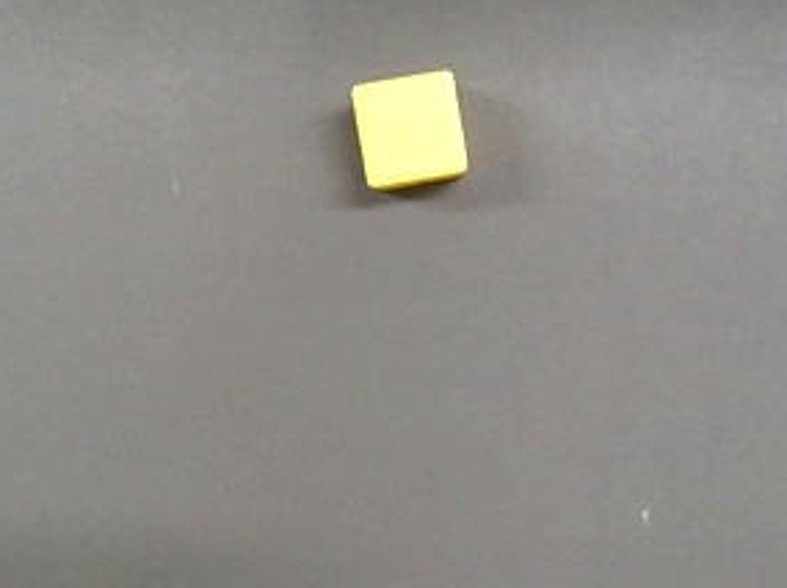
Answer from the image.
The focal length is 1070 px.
Judging by the image, how wide do you think the yellow block is in millimetres?
50 millimetres
From the camera, how far is the yellow block in millimetres?
519 millimetres
